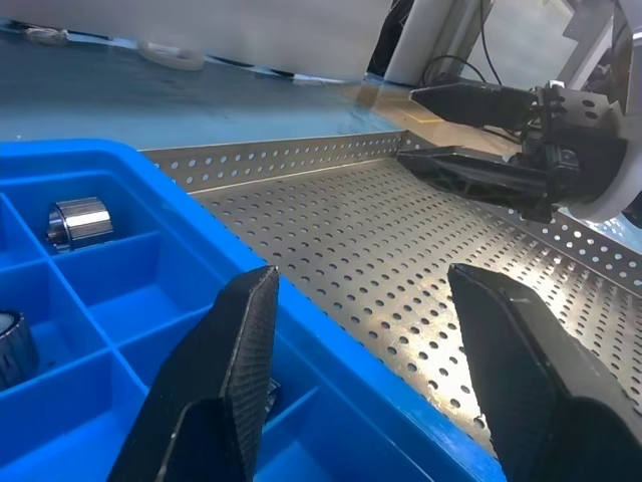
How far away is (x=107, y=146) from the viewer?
0.22 m

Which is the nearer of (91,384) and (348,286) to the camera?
(91,384)

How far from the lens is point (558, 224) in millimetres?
454

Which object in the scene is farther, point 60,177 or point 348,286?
point 348,286

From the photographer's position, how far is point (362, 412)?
0.460 ft

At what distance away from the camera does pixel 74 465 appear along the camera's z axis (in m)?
0.13

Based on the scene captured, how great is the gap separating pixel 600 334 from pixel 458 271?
0.30 meters

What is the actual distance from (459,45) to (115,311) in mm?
1165

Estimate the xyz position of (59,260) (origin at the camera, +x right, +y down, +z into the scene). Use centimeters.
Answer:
(-11.0, 0.8, 16.5)

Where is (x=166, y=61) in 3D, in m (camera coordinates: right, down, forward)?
(-0.220, -0.259, 0.558)

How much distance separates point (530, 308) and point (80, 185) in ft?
0.71

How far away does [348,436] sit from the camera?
14.5cm

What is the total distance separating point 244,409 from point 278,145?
1.064 feet

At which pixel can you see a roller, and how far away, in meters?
(80, 222), 0.191 meters

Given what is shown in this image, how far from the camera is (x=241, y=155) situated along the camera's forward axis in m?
0.34

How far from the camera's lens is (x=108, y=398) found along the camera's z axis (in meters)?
0.14

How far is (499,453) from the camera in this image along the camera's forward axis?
0.08 m

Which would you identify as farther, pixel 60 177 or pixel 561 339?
pixel 60 177
